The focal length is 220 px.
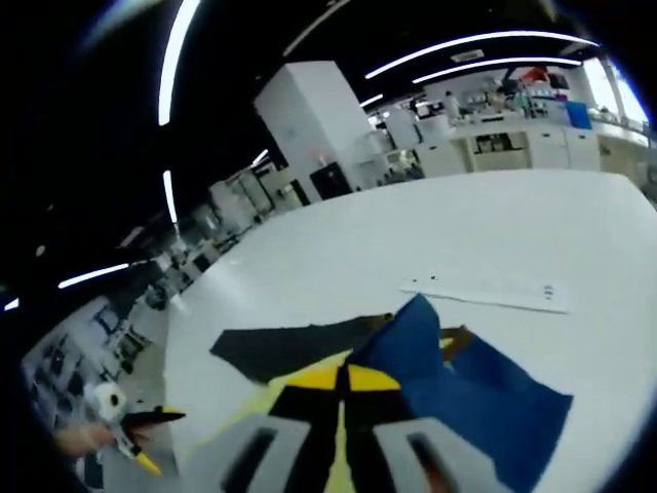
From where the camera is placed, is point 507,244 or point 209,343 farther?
point 209,343

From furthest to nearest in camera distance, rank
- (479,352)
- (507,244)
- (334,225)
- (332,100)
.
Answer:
(332,100), (334,225), (507,244), (479,352)

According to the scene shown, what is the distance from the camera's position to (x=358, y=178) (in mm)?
2654

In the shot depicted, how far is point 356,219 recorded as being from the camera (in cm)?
77.3

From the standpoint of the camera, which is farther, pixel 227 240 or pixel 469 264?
pixel 227 240

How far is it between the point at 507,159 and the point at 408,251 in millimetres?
4062

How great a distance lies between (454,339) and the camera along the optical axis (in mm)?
232

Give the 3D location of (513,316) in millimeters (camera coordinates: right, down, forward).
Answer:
(231, 69, 210)

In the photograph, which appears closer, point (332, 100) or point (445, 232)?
point (445, 232)

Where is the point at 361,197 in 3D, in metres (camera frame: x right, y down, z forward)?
(0.108, -0.321, 0.997)

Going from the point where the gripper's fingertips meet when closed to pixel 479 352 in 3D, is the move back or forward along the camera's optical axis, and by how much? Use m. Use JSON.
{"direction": "forward", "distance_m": 0.070}

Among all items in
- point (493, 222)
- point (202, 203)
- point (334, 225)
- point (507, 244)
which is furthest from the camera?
point (202, 203)

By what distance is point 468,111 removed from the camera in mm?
3217

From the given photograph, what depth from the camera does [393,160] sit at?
2713 millimetres

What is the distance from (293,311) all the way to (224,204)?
5.913 metres

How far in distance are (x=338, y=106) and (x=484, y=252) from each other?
3.000m

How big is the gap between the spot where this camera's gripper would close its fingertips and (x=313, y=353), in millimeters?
231

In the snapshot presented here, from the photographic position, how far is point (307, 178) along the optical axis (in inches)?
117.40

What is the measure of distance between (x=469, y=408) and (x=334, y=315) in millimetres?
285

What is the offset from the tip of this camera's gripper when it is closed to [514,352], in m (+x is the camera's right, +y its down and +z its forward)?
(0.195, 0.048, 0.046)

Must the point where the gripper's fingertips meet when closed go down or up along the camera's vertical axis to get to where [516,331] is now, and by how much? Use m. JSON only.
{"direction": "down", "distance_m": 0.029}

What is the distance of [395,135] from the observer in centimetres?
194.6

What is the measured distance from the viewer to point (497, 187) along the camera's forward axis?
19.24 inches

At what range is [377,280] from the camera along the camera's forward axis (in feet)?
1.386

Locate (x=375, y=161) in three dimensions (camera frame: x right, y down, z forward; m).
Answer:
(0.456, -1.308, 2.496)

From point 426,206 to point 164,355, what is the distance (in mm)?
1107

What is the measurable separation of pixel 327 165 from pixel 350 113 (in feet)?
3.259
